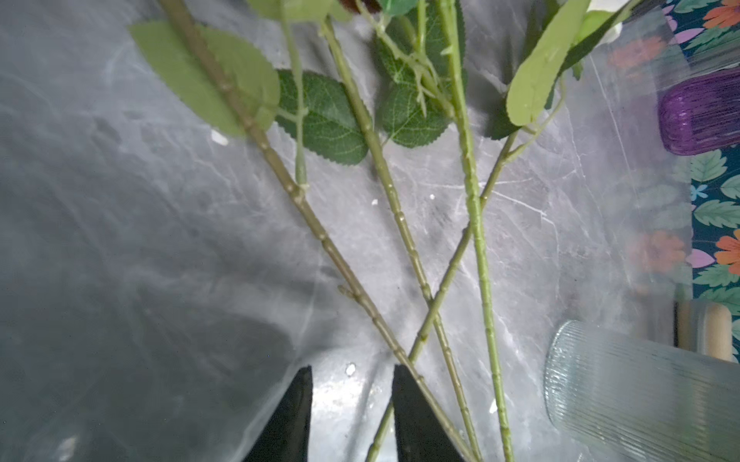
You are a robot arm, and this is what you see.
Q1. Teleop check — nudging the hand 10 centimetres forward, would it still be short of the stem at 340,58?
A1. no

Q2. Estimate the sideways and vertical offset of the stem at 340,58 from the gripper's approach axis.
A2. 0.5 centimetres to the left, 10.1 centimetres up

